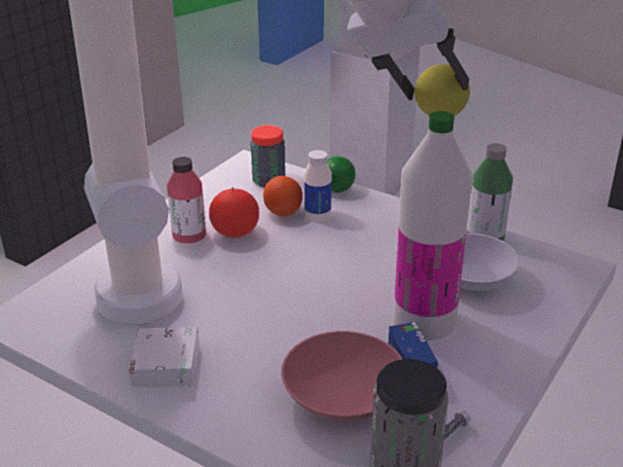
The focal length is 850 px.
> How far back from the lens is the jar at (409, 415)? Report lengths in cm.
85.3 cm
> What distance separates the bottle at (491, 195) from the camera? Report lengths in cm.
128.5 cm
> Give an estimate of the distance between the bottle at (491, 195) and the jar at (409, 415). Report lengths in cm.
52.5 cm
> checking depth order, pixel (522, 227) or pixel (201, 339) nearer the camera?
pixel (201, 339)
